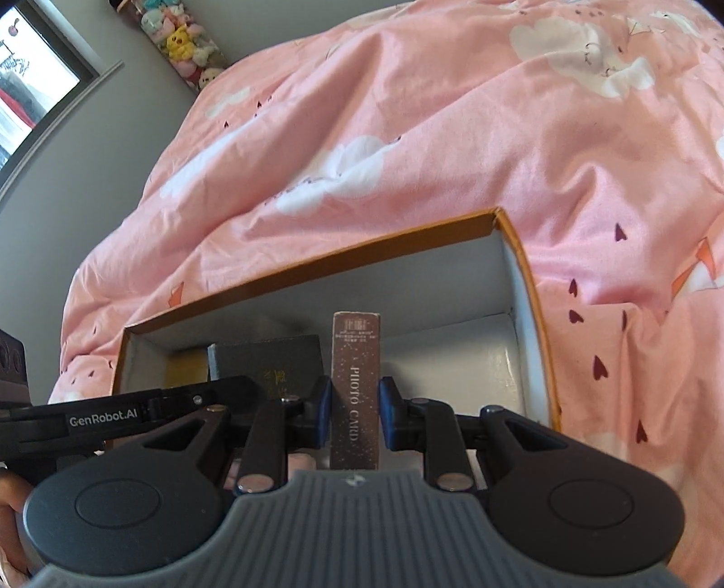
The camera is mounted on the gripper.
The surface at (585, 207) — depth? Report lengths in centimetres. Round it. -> Approx. 21 cm.
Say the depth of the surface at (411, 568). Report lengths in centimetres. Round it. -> Approx. 4 cm.
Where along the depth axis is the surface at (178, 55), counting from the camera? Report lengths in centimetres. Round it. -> Approx. 126 cm.
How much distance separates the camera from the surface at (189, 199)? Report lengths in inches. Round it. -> Approx. 14 in.
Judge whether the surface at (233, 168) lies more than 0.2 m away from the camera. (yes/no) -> Yes.
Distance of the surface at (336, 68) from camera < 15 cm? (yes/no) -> No.
